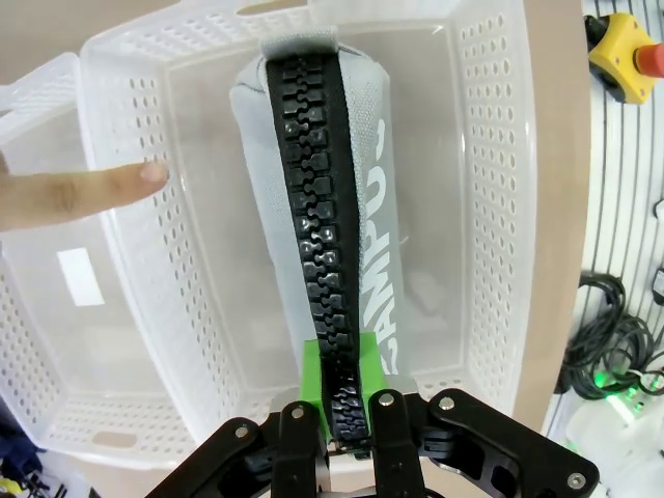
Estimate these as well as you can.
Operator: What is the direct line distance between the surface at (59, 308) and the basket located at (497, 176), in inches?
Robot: Approximately 14.2 inches.
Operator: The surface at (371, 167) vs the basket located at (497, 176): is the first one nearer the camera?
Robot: Yes.
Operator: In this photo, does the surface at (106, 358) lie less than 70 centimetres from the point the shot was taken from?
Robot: Yes.
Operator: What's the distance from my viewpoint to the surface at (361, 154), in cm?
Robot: Approximately 13.2 centimetres.
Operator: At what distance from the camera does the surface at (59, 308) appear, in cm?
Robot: Approximately 27.4 centimetres.
